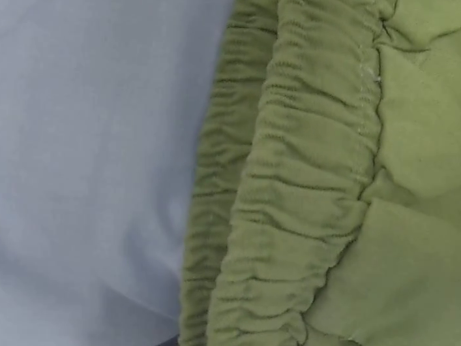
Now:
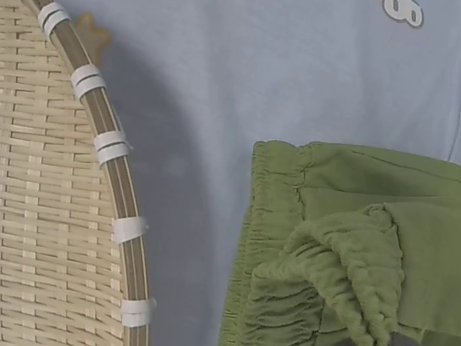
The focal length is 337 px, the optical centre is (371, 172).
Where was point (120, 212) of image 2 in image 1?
moved
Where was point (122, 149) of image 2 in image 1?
moved
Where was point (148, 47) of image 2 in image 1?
out of view
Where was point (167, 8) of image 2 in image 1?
out of view
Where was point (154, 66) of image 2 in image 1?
out of view
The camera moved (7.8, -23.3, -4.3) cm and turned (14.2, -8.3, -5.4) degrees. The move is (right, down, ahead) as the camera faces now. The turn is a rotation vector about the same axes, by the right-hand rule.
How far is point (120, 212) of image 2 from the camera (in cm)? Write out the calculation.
Same point in image 1: it moved, so can't triangulate
Depth by eye ≈ 9.3 cm
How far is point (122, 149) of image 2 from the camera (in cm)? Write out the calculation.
Same point in image 1: it moved, so can't triangulate
Depth by eye ≈ 9.6 cm
